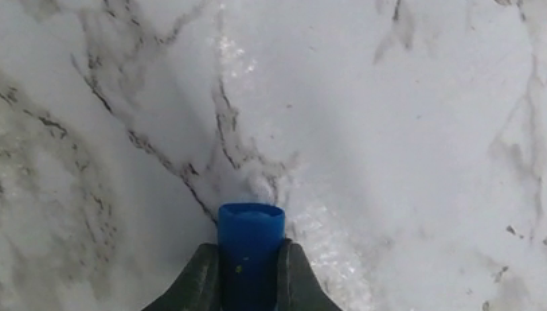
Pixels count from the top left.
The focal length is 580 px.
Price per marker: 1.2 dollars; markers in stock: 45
**Question:** How far is the spot at (x=257, y=302) from me, looking through this camera?
**Answer:** Around 141mm.

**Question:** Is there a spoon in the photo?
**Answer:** No, there is no spoon in the photo.

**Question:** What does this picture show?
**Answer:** A blue, tube-like object is between the dark fingers of a gripper, in front of a white marble-patterned surface.

**Question:** What depth does the camera see the spot at (x=368, y=34) at?
**Answer:** Around 148mm.

**Question:** In this picture, how far from the camera is the blue cap at (x=250, y=296)?
**Answer:** Around 141mm.

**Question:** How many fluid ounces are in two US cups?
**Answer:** 16 fluid ounces

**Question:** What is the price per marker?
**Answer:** 1.2 dollars

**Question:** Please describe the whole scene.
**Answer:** A white surface with grey and brown marble-like veins fills most of the view, with some shiny patches where light reflects. At the bottom, two dark gripper fingers are on either side of a blue object with a rounded, tube-like shape. Nothing else is set out on the surface.

